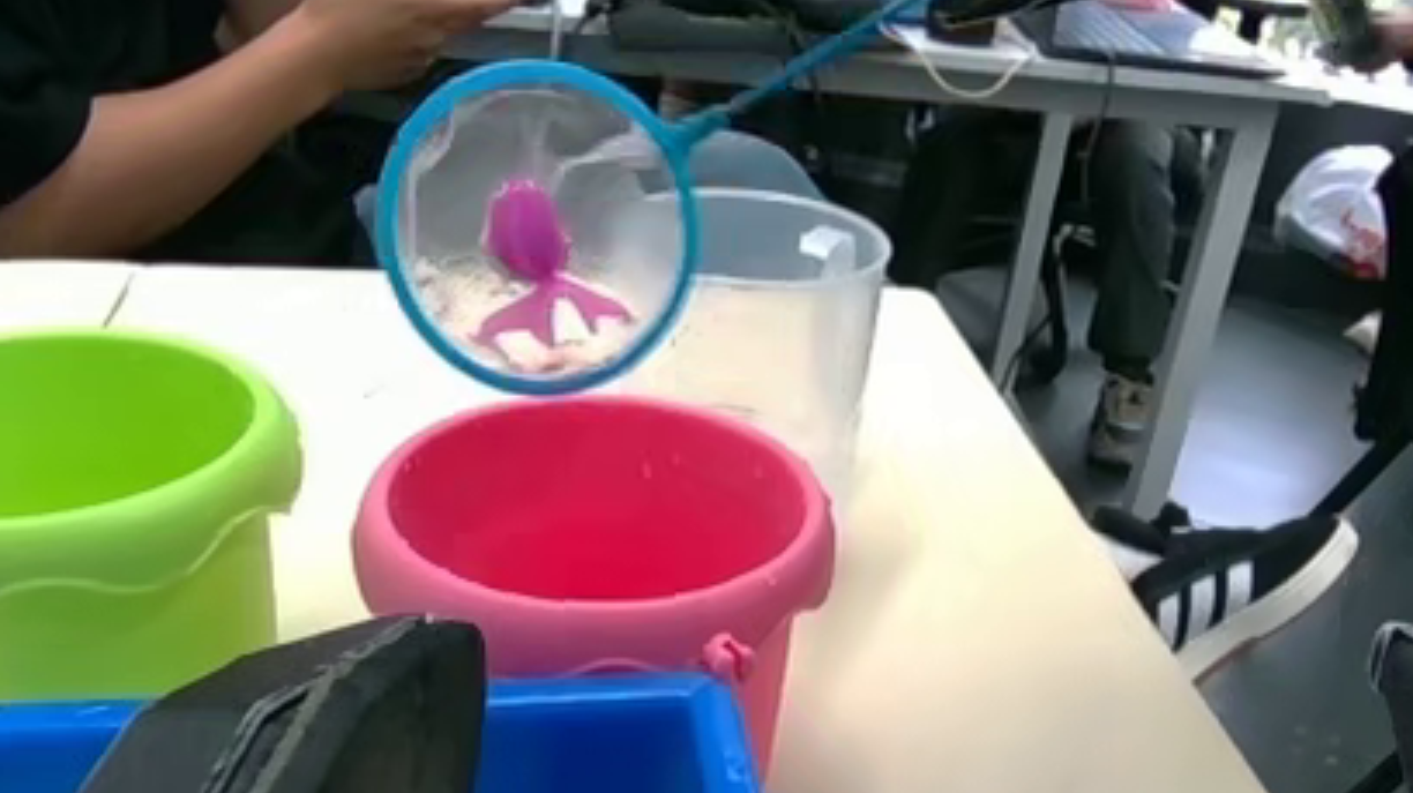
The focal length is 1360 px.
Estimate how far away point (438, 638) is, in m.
0.089
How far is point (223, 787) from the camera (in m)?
0.065
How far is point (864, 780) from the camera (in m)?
0.379
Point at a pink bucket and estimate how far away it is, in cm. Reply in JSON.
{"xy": [607, 535], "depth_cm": 34.8}
